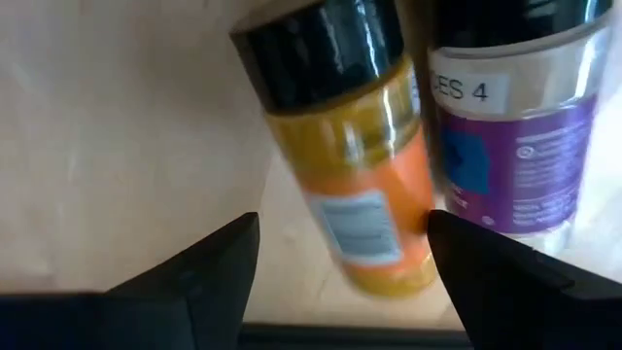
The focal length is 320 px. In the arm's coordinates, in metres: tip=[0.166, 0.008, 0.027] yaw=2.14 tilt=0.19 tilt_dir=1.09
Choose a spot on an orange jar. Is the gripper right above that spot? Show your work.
Orange jar: pixel (355, 165)
Where the gripper would land: (339, 228)
Offset right in the image ≈ 0.001 m
Offset up in the image ≈ 0.029 m
Image right, in the arm's axes = (cos(yaw), sin(yaw)) = (cos(2.14), sin(2.14)) = (-0.539, 0.842)
Image up, in the arm's axes = (-sin(yaw), cos(yaw)) = (-0.842, -0.539)
Move = offset right · image right + offset up · image up = 0.001 · (-0.539, 0.842) + 0.029 · (-0.842, -0.539) = (-0.025, -0.015) m
New position = tip + move = (0.166, 0.008) + (-0.025, -0.015) = (0.141, -0.007) m
Distance to move = √((-0.025)² + (-0.015)²) = 0.029 m
Lined up (within 0.02 m)? 0.029 ≥ 0.02, so no
